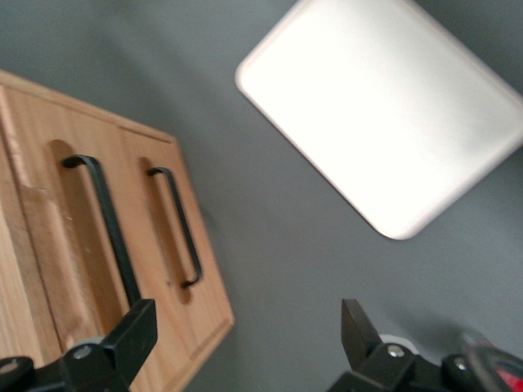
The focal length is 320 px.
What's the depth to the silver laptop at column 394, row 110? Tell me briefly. Close to 49 centimeters.
